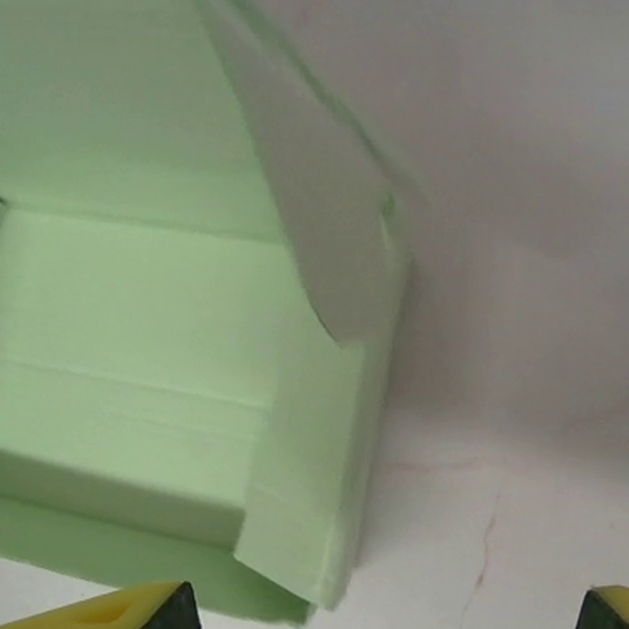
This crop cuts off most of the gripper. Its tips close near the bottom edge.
the green paper box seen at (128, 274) ahead of fingertips along the approach axis	0.140 m
the green paper box L/R of the fingertips	Left
